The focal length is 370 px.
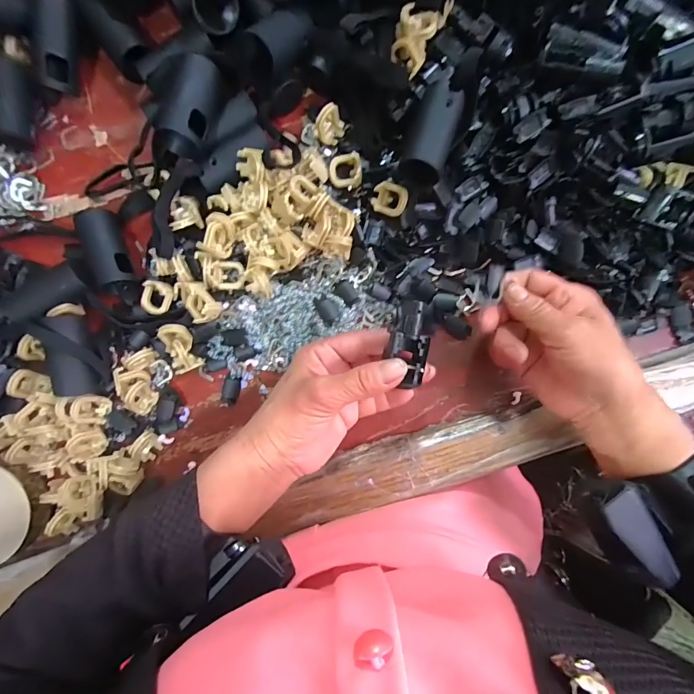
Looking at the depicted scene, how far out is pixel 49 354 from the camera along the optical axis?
278mm

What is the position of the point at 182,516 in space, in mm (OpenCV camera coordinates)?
(-91, 95, 202)

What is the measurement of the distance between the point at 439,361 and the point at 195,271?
0.215 meters

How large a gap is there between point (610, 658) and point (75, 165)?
47.2cm

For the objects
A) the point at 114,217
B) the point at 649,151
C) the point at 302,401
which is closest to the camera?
the point at 302,401

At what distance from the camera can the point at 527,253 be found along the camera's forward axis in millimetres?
300

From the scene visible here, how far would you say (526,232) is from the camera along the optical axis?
0.290 m

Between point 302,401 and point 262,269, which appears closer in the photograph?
point 302,401

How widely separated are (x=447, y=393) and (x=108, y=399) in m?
0.276

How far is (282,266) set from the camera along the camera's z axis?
0.973 ft

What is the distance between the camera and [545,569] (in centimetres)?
25.9

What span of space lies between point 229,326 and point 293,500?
0.148 m

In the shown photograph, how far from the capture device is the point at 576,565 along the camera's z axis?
305 mm

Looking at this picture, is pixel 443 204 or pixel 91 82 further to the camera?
pixel 91 82

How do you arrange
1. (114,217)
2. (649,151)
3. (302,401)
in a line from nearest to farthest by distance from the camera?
(302,401)
(649,151)
(114,217)

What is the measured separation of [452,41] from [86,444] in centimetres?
41.5

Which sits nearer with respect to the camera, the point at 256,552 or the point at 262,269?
the point at 256,552

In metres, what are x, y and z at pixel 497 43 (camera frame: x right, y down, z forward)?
(0.111, -0.222, 0.288)

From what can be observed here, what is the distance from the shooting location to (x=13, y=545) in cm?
26.4

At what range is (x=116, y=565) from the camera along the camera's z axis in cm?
19.6

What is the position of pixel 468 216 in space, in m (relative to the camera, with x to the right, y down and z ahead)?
(0.095, -0.100, 0.296)

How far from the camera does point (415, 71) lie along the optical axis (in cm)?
28.8

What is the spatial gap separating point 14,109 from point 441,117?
34.0 cm
